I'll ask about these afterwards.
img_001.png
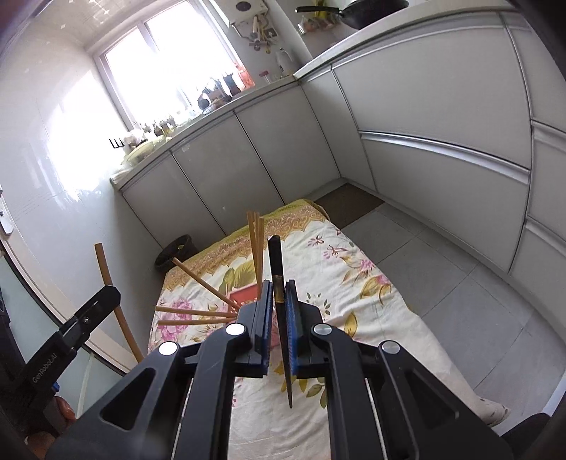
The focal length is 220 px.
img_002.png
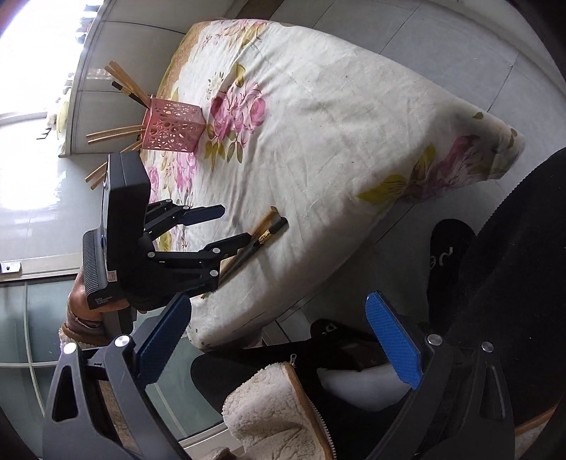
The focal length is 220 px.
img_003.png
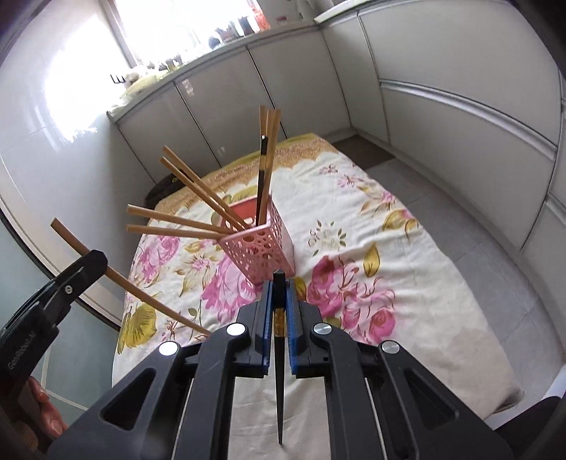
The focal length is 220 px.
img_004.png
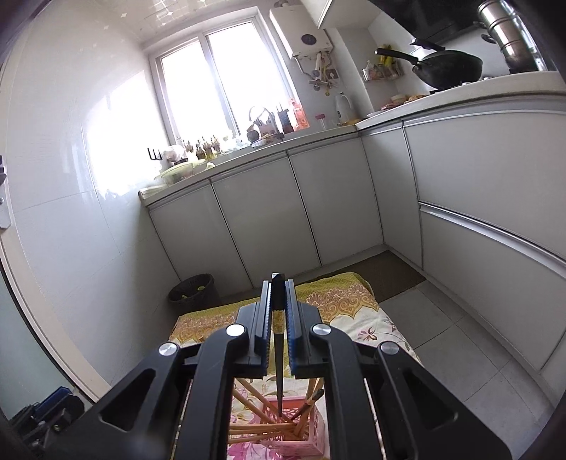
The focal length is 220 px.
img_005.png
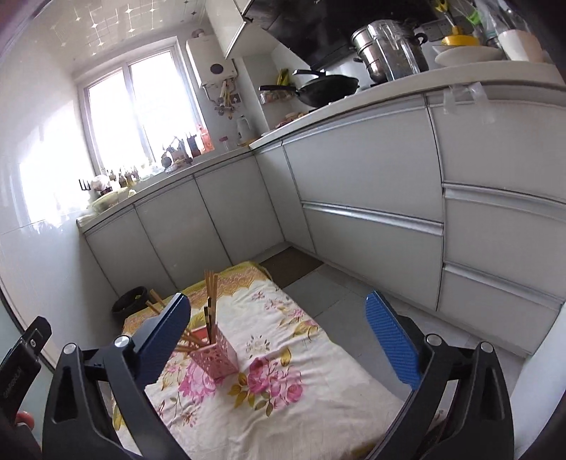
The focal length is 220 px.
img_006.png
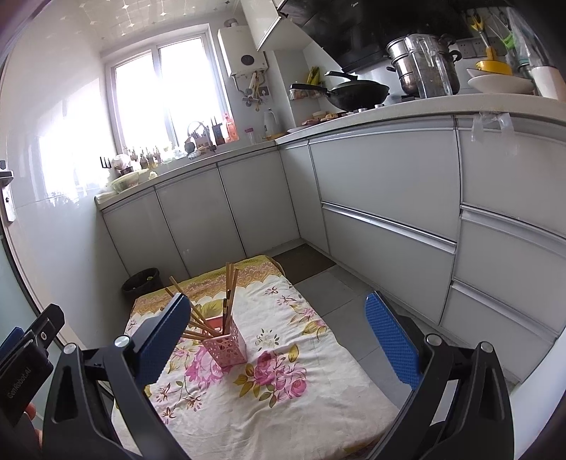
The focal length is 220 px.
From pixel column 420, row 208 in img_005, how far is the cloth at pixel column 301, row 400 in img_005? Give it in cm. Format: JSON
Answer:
{"answer_cm": 53.7}
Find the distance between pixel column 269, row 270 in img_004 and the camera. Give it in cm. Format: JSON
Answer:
{"answer_cm": 118.5}
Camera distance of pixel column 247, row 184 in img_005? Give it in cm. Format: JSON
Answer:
{"answer_cm": 134.1}
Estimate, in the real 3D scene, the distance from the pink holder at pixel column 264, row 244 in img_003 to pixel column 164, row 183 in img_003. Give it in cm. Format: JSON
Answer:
{"answer_cm": 104.9}
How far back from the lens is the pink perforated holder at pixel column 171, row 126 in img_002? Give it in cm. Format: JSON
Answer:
{"answer_cm": 29.0}
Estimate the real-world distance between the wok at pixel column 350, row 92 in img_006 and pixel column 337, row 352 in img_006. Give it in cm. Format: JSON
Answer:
{"answer_cm": 99.3}
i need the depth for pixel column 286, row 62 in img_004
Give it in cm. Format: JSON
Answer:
{"answer_cm": 130.5}
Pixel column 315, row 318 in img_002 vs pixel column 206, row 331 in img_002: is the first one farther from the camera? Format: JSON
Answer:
{"answer": true}
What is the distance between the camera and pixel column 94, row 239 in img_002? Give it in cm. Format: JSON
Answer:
{"answer_cm": 14.8}
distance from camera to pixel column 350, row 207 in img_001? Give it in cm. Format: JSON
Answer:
{"answer_cm": 116.7}
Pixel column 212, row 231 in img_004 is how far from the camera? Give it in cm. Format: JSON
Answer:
{"answer_cm": 109.7}
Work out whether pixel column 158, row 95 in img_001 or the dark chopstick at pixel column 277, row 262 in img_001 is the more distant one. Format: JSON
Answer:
{"answer": "pixel column 158, row 95 in img_001"}
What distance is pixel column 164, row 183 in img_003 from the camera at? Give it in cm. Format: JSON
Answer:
{"answer_cm": 106.2}
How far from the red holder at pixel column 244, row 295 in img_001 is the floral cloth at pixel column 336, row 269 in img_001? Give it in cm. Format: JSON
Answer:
{"answer_cm": 19.5}
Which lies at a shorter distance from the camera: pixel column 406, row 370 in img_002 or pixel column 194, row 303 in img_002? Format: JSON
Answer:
{"answer": "pixel column 406, row 370 in img_002"}
